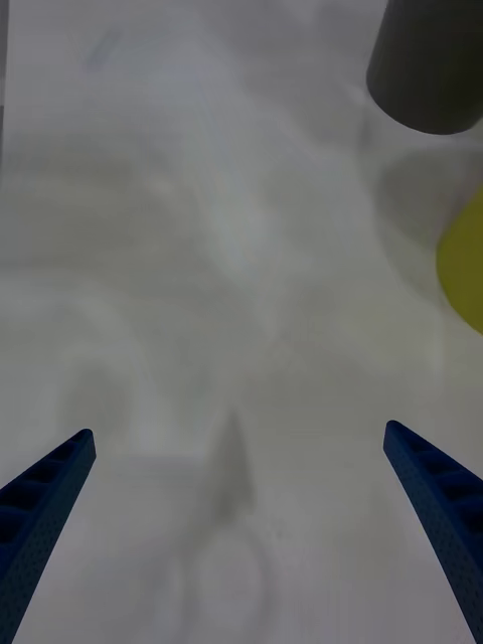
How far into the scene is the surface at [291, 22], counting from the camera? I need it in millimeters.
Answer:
542mm
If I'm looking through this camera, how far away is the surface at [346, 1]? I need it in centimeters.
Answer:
57.5cm
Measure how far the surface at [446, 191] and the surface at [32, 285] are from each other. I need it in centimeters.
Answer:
45.3cm
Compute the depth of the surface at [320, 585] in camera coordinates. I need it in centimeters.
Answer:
28.7cm
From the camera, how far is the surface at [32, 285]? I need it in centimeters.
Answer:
34.4cm
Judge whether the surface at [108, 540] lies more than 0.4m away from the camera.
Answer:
No
